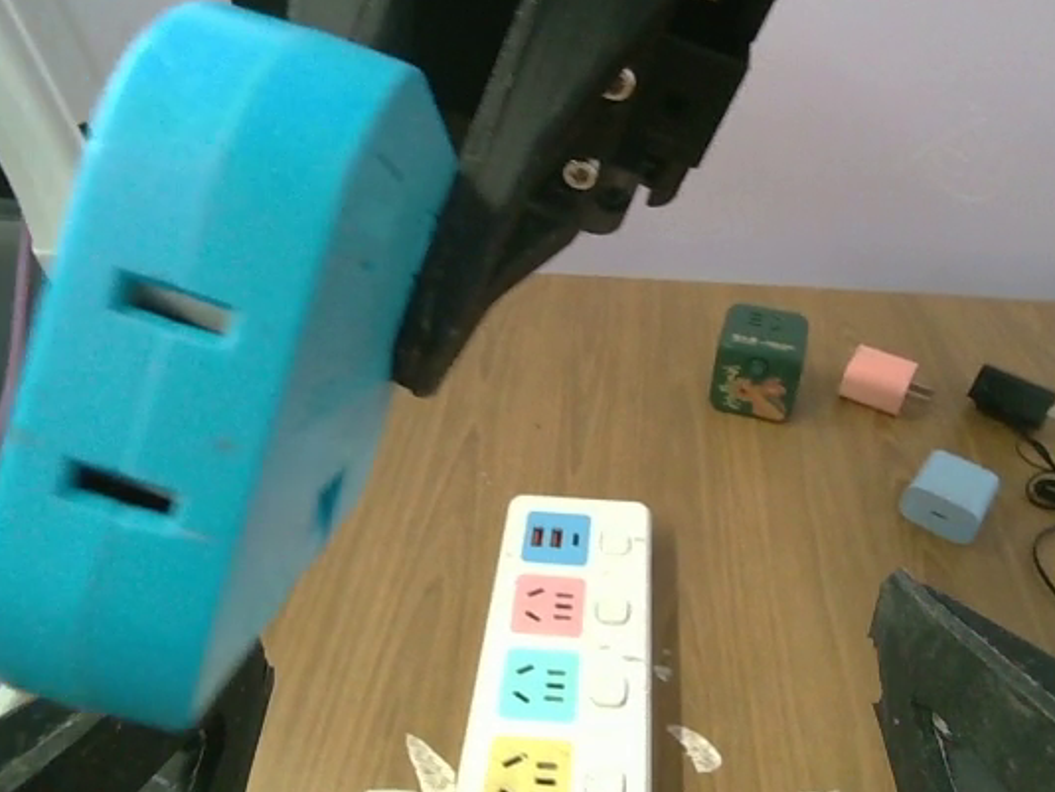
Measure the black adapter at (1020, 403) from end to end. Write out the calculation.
True span ≈ 5.9 cm
Edge pixels: (974, 380), (1054, 420)
Span in the image = sqrt((1054 - 974)^2 + (420 - 380)^2) = 89 px
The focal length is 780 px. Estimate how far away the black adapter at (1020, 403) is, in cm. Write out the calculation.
Distance from the camera = focal length * true span / span in the image = 780 * 5.9 / 89 = 51.7 cm
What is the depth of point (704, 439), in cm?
51.7
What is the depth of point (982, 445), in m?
0.516
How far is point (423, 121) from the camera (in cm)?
7.0
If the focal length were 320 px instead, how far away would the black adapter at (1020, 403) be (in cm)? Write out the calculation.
Distance from the camera = focal length * true span / span in the image = 320 * 5.9 / 89 = 21.2 cm
